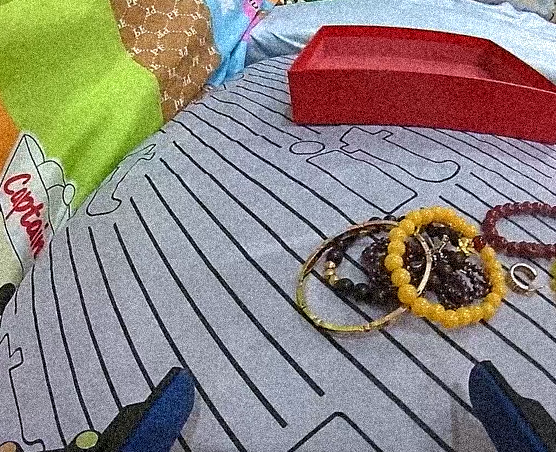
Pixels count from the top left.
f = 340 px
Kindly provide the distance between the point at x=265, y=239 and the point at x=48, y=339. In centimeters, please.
13.9
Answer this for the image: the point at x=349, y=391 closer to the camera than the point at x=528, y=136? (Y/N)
Y
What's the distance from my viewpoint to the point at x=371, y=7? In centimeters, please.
66.2
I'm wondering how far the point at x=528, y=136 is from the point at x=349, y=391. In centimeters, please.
26.0
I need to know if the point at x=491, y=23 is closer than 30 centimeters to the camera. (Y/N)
N
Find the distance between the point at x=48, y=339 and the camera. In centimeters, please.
15.1
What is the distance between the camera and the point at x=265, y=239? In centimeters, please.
18.1
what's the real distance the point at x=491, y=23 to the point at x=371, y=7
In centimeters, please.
29.7
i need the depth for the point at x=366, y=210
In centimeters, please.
18.5
